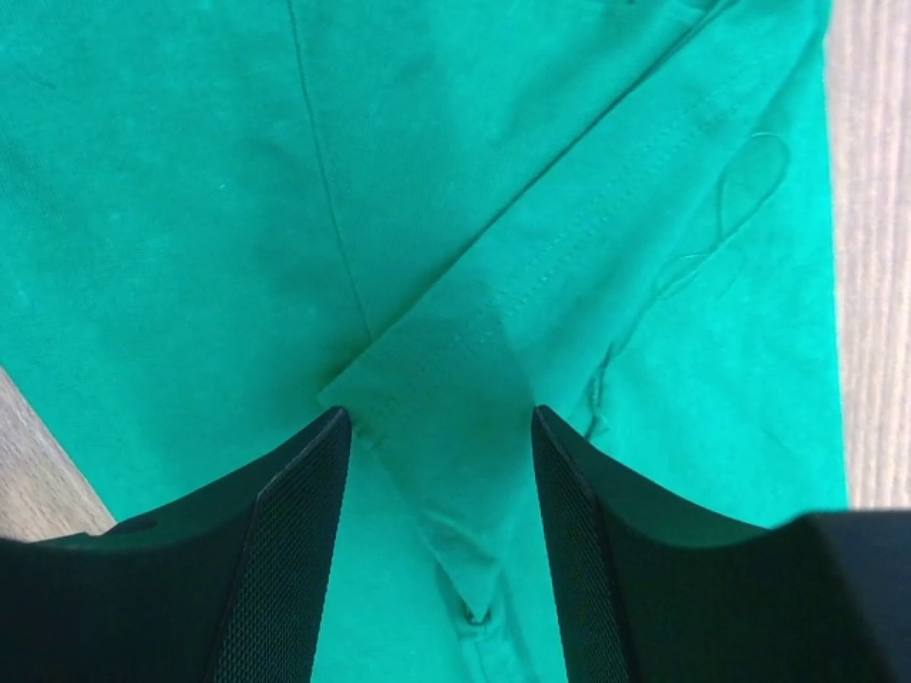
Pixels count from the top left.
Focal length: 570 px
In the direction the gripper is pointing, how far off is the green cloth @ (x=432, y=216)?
~4.3 cm.
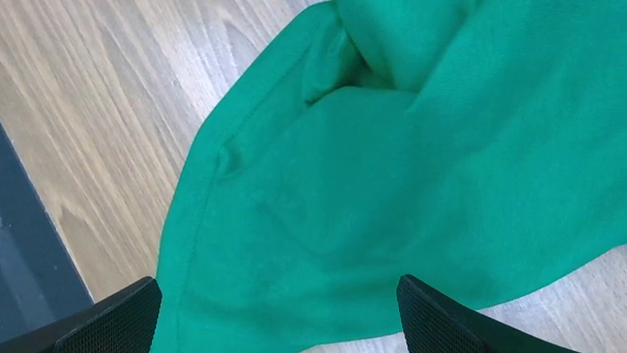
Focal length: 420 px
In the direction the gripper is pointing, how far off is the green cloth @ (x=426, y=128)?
~5.6 cm.
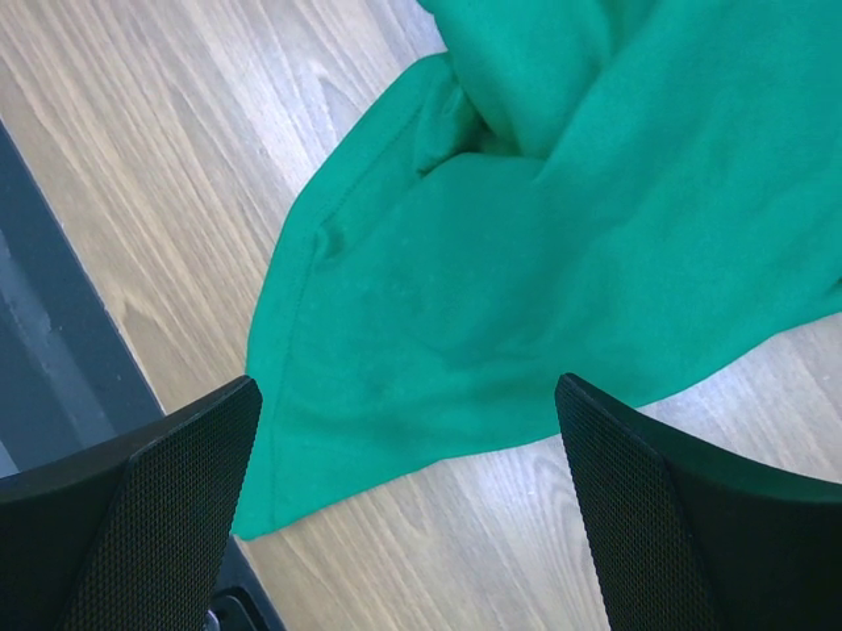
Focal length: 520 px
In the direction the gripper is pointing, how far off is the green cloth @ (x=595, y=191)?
~6.5 cm.
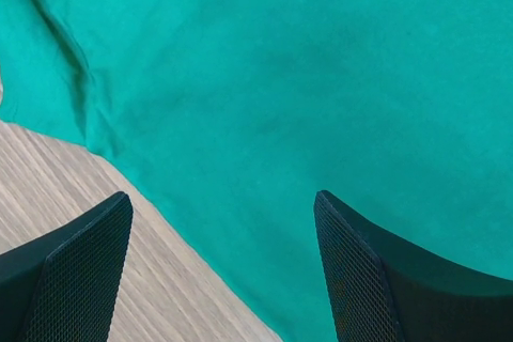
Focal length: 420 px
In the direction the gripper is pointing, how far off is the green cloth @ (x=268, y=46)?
~10.5 cm.
